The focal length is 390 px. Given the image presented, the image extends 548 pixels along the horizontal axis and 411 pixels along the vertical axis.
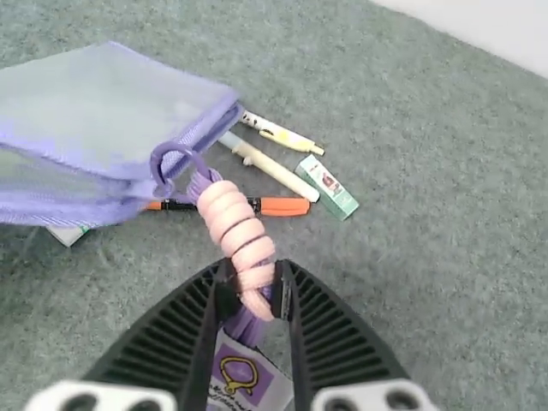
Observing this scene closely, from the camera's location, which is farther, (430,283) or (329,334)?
(430,283)

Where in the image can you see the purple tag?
(243, 377)

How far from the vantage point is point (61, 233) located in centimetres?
25.3

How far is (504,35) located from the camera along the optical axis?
45.7 cm

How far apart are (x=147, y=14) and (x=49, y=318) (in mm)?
279

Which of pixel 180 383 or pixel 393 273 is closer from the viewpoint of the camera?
pixel 180 383

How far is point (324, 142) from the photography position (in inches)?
14.01

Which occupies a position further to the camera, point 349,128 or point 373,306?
point 349,128

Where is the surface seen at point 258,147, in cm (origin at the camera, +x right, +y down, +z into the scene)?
(-2.1, -5.1, 33.5)

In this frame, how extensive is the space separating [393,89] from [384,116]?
0.128ft

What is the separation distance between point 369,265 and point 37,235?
0.245 metres

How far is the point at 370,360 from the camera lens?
0.281ft

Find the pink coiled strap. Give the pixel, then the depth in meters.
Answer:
[233, 219], 0.134 meters

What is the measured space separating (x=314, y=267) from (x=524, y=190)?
0.248m

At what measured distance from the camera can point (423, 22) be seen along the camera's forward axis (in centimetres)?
46.3

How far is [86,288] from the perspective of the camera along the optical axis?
0.842 feet

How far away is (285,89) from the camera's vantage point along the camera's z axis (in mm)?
370

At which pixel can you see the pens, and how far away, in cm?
[267,169], 32.0 cm

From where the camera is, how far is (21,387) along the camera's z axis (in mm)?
227

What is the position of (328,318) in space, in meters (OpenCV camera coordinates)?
(0.012, 0.030, 0.101)
